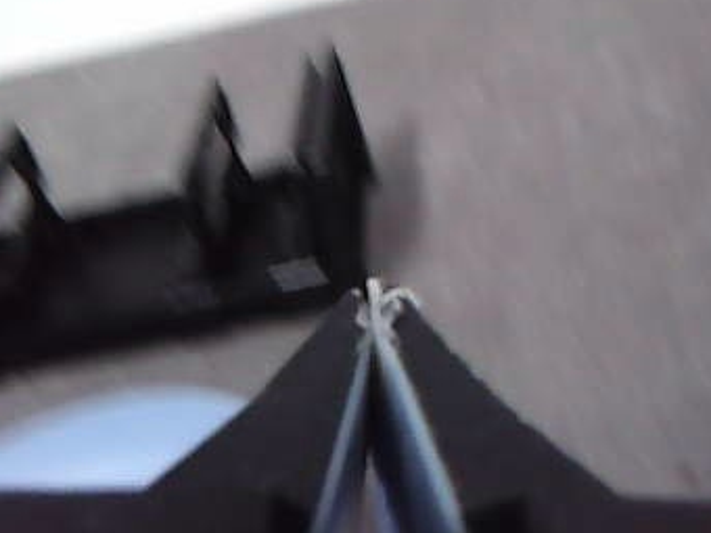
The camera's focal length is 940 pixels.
[request] sideways + vertical offset from gripper axis to the blue plate at (97, 437)
Report lengths in centimeters. Reply in plain English.
[reply] To center the blue plate at (97, 437) on the tool axis, the gripper moves 11.1 centimeters left and 17.2 centimeters down.
[request] Compute the distance along the gripper's forward axis from the finger tips to the blue plate at (97, 437). Report lengths in centimeters. Reply in plain English.
[reply] Ignoring sideways offset, the blue plate at (97, 437) is ahead of the fingertips along the gripper's pointing direction by 18.6 centimeters.
